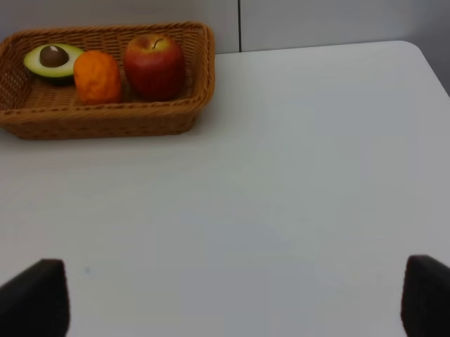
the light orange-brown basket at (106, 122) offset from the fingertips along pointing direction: 0.40 m
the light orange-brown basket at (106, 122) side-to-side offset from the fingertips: left: 0.15 m
